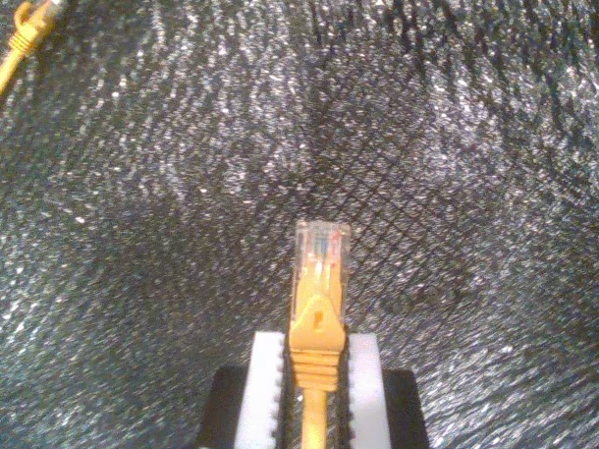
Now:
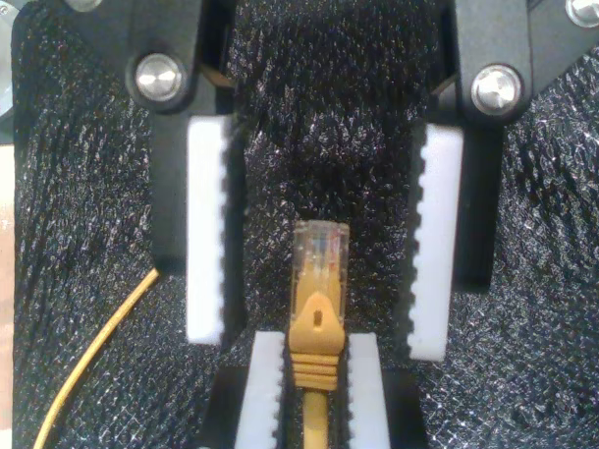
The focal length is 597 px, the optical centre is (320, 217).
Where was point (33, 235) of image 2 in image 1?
out of view
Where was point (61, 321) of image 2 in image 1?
out of view
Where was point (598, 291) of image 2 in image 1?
[482, 156]
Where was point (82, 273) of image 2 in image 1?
out of view
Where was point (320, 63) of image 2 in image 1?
out of view
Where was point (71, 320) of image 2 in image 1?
out of view
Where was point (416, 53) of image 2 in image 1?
out of view
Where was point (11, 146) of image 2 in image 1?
out of view
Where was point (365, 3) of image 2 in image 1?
out of view
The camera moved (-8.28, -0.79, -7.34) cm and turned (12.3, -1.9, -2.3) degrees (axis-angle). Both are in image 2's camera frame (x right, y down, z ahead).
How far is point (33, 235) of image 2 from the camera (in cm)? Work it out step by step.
Same point in image 1: out of view, so can't triangulate
Estimated depth ≈ 43.3 cm
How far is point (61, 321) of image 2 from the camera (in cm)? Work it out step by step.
Same point in image 1: out of view, so can't triangulate
Estimated depth ≈ 42.5 cm
